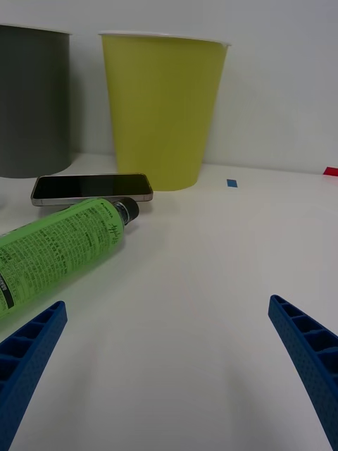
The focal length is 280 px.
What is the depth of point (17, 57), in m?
0.393
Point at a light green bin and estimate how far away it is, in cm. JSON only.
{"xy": [163, 106], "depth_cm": 40.7}
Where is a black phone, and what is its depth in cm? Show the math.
Location: (91, 187)
Edges: (31, 191), (151, 188)
Size in the image = sqrt((151 - 31)**2 + (191 - 188)**2) = 120 px
Actual size ~ 16.3 cm
Distance from the camera = focal length * actual size / size in the image = 280 * 16.3 / 120 = 38.0 cm
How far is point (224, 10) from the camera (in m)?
0.485
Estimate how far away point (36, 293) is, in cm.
24.0
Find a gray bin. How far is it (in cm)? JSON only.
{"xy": [32, 99], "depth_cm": 43.6}
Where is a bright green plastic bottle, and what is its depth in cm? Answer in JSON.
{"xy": [57, 246], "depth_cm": 24.8}
